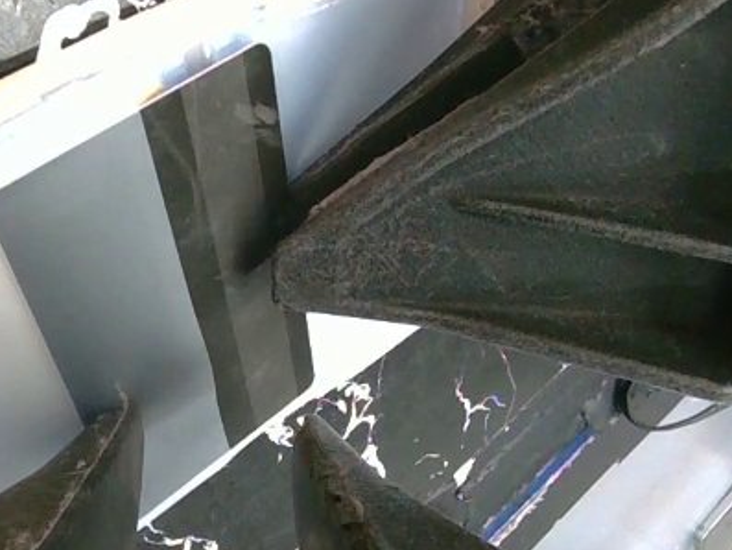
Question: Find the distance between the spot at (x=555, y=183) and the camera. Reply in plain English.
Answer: I'd say 5.1 inches.

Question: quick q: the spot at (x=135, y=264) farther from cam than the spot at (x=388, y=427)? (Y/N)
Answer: N.

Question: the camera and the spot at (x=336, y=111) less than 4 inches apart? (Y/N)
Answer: N.

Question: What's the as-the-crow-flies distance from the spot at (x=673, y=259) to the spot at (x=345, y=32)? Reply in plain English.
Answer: They're about 2.8 inches apart.

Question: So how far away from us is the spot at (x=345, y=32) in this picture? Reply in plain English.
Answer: Approximately 6.1 inches.

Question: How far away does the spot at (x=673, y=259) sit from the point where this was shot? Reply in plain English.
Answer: Estimated at 5.4 inches.

